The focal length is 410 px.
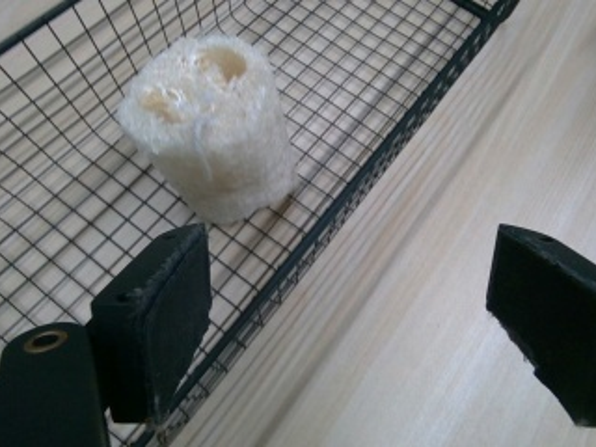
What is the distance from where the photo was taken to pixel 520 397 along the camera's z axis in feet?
0.643

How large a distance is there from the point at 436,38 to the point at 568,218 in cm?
14.7

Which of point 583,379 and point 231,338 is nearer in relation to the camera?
point 583,379

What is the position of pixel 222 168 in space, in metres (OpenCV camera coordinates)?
(-0.028, -0.020, 0.152)

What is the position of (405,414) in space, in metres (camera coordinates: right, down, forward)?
(0.051, 0.092, 0.191)

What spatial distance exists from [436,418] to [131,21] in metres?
0.297

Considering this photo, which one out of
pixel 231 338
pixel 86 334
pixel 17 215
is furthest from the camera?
pixel 17 215

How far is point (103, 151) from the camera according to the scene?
234mm

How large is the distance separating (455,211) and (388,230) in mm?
42

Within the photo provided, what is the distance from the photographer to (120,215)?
0.220m

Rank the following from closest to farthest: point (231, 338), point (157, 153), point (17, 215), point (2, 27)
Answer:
point (231, 338) → point (157, 153) → point (17, 215) → point (2, 27)

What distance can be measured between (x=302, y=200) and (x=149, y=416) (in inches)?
6.59

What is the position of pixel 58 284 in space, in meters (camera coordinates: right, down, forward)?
(-0.119, 0.030, 0.206)

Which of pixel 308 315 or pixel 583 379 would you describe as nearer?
pixel 583 379

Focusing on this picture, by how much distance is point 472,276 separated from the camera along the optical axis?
216 mm

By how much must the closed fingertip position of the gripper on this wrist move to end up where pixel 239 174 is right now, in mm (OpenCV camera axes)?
(-37, -27, 47)

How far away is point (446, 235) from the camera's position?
0.735 ft

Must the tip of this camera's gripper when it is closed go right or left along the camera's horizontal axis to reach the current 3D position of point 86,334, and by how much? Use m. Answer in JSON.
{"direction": "left", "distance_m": 0.048}

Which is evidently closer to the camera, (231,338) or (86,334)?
(86,334)

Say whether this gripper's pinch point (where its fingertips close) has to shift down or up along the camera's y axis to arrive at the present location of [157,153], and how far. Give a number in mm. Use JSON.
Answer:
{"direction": "up", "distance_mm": 33}

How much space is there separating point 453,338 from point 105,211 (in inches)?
7.71

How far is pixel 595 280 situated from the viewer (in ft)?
0.221

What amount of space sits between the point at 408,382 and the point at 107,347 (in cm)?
16.6

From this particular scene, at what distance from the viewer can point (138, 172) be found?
0.230 metres

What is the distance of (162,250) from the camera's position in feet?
0.271

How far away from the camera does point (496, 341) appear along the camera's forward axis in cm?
20.5

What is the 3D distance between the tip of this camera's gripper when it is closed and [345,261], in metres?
0.105
